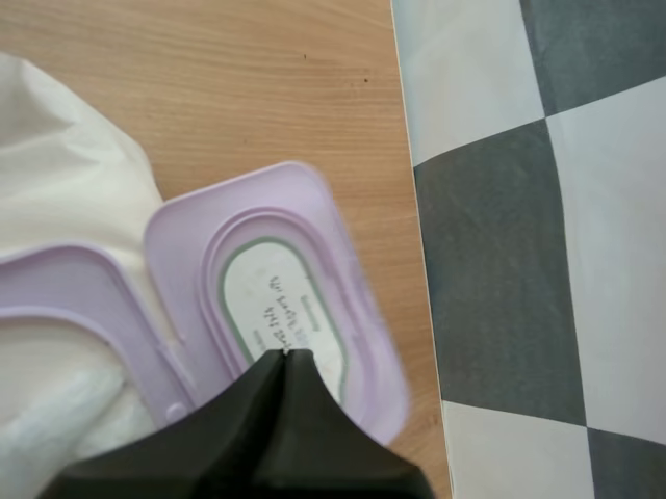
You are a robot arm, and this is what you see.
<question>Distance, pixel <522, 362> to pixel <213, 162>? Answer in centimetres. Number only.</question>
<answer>19.3</answer>
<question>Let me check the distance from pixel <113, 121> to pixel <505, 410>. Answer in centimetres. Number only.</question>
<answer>24.8</answer>
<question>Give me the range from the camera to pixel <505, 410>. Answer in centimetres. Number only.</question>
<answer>22.6</answer>
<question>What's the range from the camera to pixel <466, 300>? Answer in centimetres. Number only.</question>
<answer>24.4</answer>
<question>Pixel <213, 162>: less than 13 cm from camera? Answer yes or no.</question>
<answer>no</answer>
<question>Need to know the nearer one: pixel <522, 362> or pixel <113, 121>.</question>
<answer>pixel <113, 121></answer>
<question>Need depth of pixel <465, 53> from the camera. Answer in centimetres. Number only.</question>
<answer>23.3</answer>
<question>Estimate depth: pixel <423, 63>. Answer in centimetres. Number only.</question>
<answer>26.1</answer>
